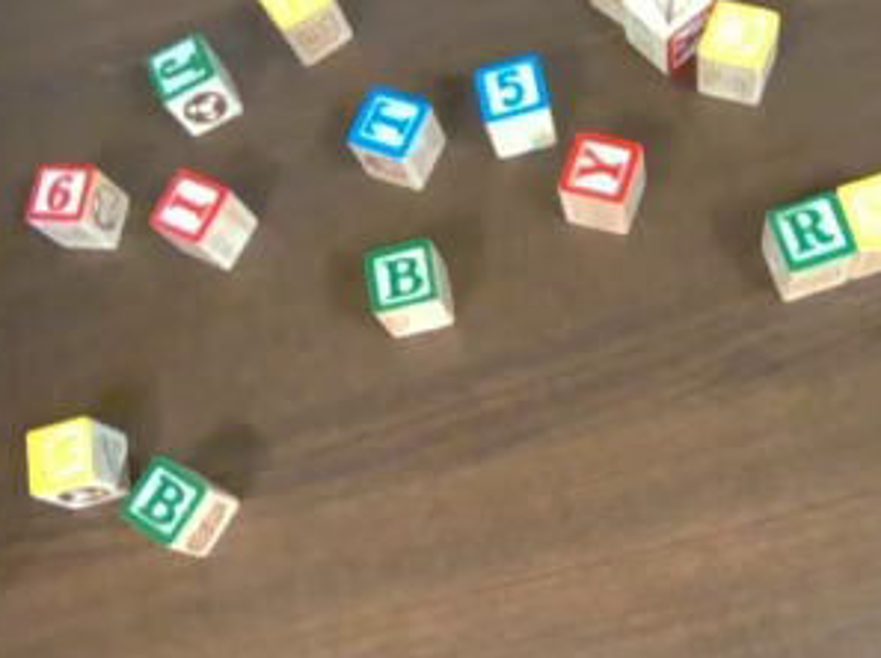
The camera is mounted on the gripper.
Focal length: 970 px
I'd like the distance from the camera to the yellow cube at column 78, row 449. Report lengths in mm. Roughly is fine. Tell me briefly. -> 416 mm.
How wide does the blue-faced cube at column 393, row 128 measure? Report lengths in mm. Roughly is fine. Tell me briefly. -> It's about 40 mm across.
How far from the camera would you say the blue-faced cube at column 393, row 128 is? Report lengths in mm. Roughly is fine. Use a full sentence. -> The blue-faced cube at column 393, row 128 sits about 438 mm away.
